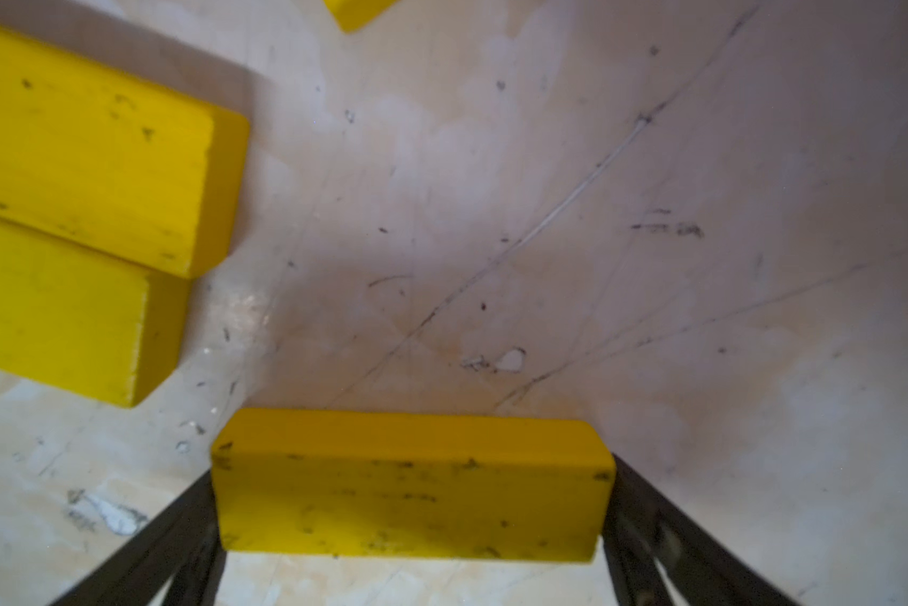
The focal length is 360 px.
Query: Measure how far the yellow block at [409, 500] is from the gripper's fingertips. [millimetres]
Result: roughly 14 mm
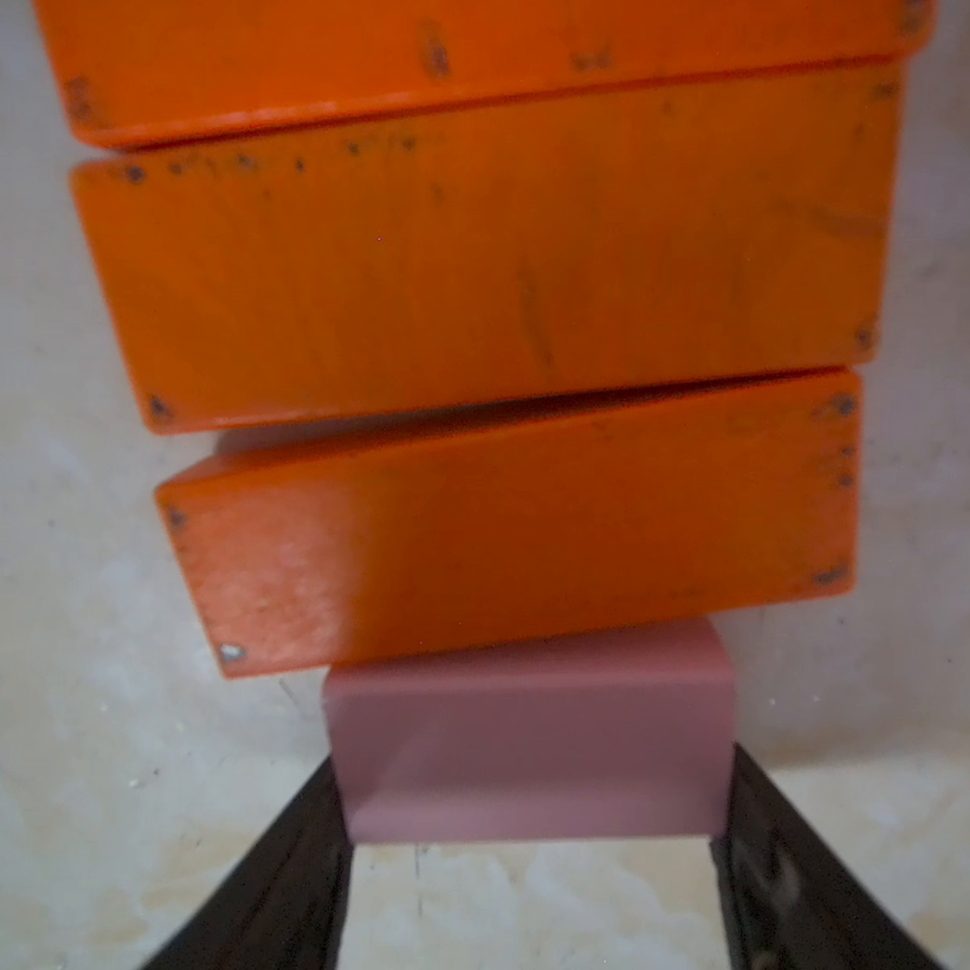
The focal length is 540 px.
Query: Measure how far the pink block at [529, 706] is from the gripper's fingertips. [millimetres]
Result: roughly 29 mm
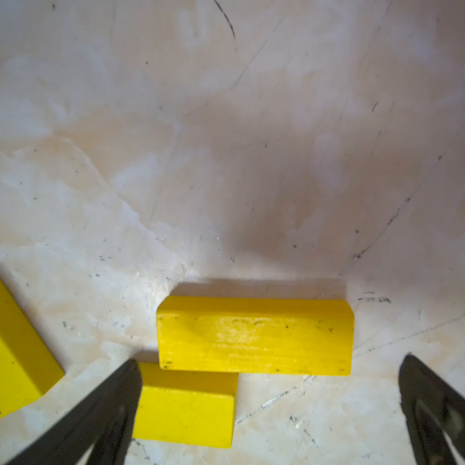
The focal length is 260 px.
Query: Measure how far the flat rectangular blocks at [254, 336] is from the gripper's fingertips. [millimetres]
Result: roughly 26 mm
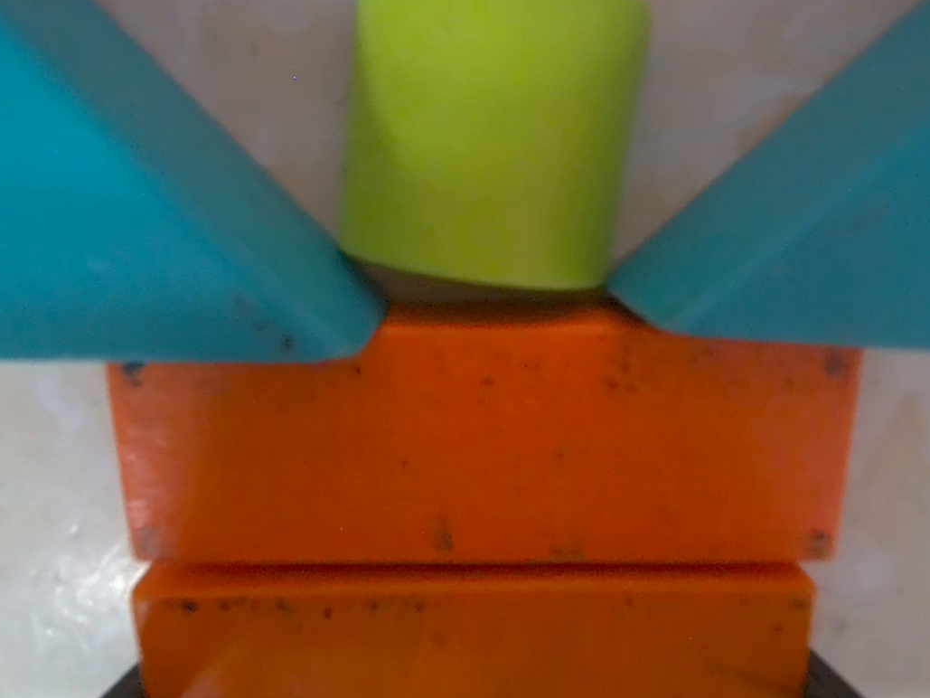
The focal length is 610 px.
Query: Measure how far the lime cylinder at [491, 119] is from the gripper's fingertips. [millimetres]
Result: roughly 80 mm
